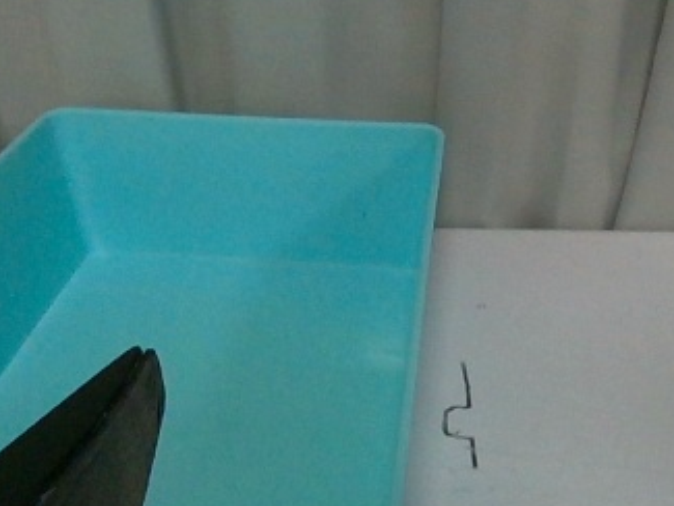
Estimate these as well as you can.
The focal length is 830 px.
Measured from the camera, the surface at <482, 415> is 17.5 inches away.
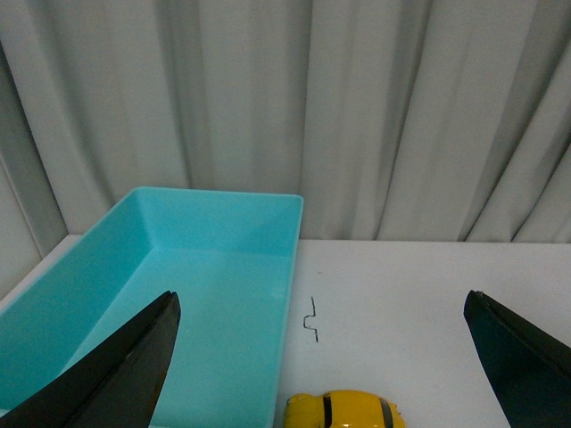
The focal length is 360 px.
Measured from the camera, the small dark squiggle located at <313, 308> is 18.0 inches away.
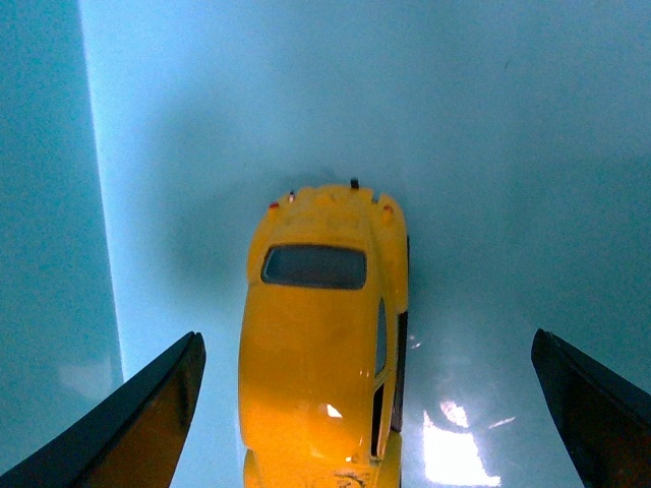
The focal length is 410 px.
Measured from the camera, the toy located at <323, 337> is 3.6 inches away.
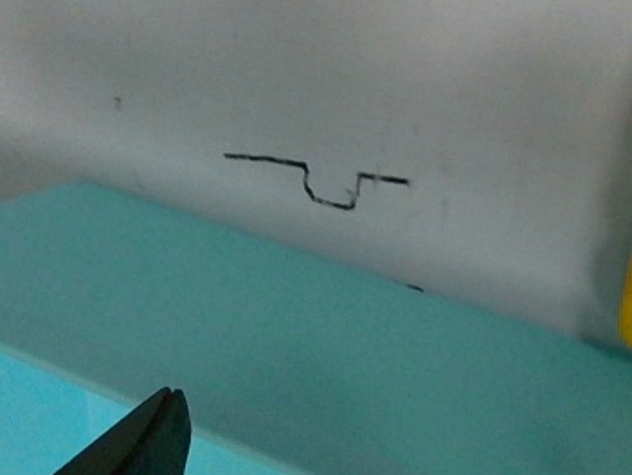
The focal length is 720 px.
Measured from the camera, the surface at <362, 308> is 9.2 inches away.
